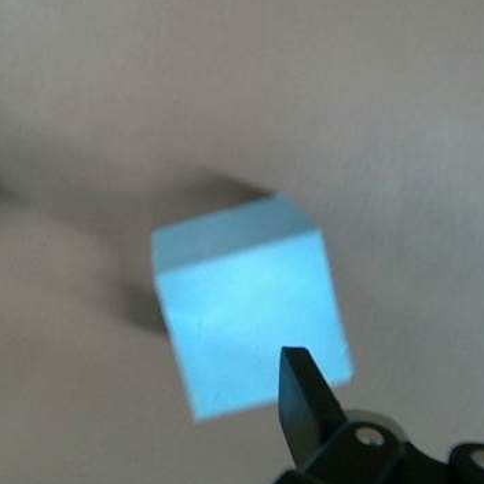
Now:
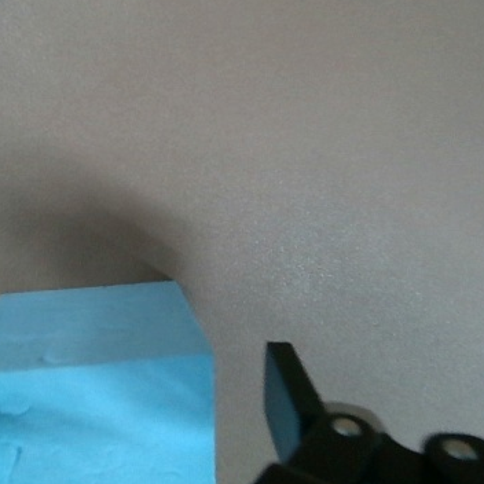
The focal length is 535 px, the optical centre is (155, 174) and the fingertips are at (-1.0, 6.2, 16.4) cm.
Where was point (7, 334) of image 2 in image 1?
[171, 250]
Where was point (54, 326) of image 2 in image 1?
[200, 241]
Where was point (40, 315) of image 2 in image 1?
[187, 237]
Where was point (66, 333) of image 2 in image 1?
[211, 243]
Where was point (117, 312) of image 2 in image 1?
[242, 225]
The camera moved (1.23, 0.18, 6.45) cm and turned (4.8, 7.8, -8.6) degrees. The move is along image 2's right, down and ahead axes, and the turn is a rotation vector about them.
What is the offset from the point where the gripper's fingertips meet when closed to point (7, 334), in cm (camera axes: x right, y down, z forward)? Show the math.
Match in image 1: (171, 250)
Lens distortion: small
With the camera's turn undone = (171, 250) rotated by (-4.8, -7.8, 8.6) degrees = (83, 293)
Disparity in x = 83 - 7 = 76 px
Pixels from centre = 83 - 155 = -72 px
Depth = (focal length * move right - pixels from centre * move ahead) / disparity = (535 * 1.23 - (-72) * 6.45) / 76 = (658.05 - (-464.4)) / 76 = 1122.45 / 76 = 14.8 cm
Right of the camera = (x - centre x) * depth / focal length = (7 - 155) * 14.8 / 535 = -4.1 cm
Down from the camera = (y - centre y) * depth / focal length = (334 - 174) * 14.8 / 535 = 4.4 cm
Offset = (right, down, depth) - fingertips = (-4.1, 4.4, 14.8) - (-1.0, 6.2, 16.4) = (-3.1, -1.8, -1.6) cm
Between the fingers? no
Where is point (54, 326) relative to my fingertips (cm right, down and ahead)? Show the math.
Match in image 1: (200, 241)
Lens distortion: small
With the camera's turn undone = (200, 241) rotated by (-4.8, -7.8, 8.6) degrees = (113, 288)
Disparity in x = 113 - 54 = 59 px
Pixels from centre = 113 - 155 = -42 px
Depth = (focal length * move right - pixels from centre * move ahead) / disparity = (535 * 1.23 - (-42) * 6.45) / 59 = (658.05 - (-270.9)) / 59 = 928.95 / 59 = 15.7 cm
Right of the camera = (x - centre x) * depth / focal length = (54 - 155) * 15.7 / 535 = -3.0 cm
Down from the camera = (y - centre y) * depth / focal length = (326 - 174) * 15.7 / 535 = 4.5 cm
Offset = (right, down, depth) - fingertips = (-3.0, 4.5, 15.7) - (-1.0, 6.2, 16.4) = (-2.0, -1.7, -0.7) cm
Between the fingers? no
